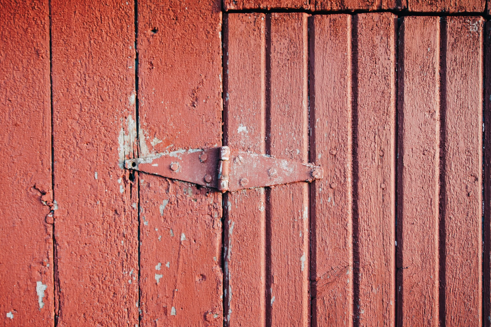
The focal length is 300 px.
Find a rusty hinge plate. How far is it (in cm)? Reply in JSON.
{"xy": [225, 167], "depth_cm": 41.0}
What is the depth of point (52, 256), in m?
0.410
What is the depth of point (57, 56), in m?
0.407
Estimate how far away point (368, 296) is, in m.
0.435
